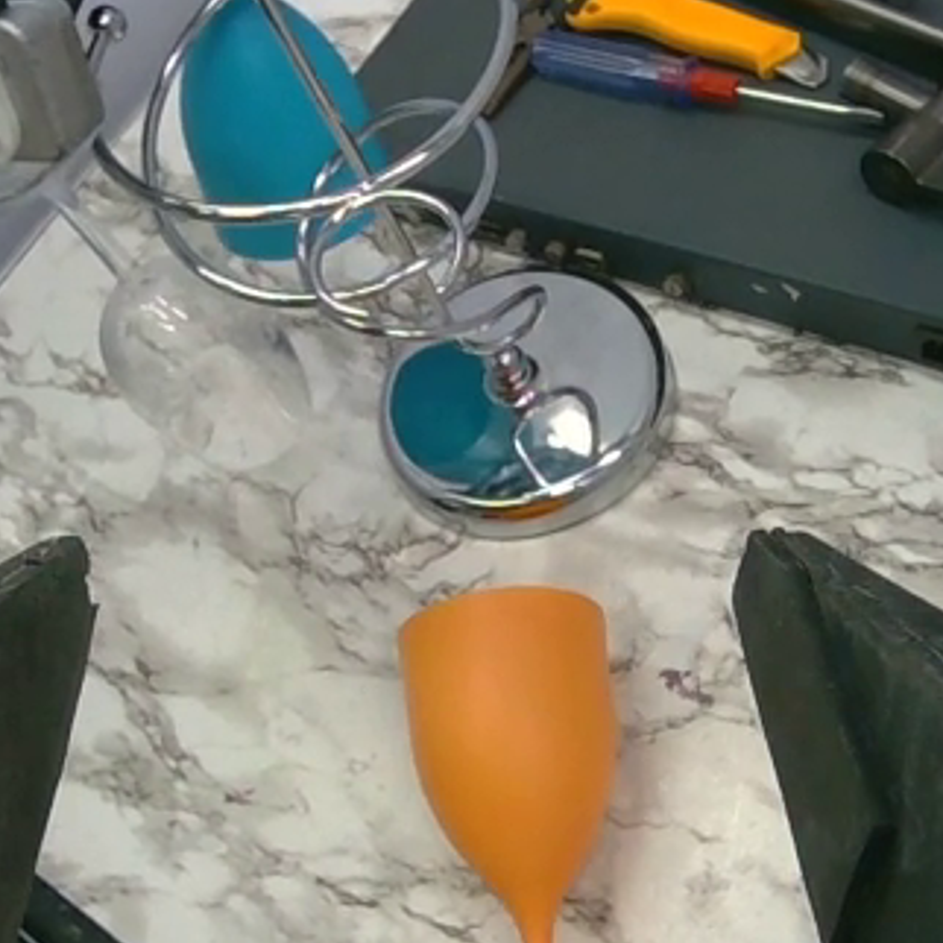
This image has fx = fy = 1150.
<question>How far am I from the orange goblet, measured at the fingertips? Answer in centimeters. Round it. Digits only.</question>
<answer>28</answer>
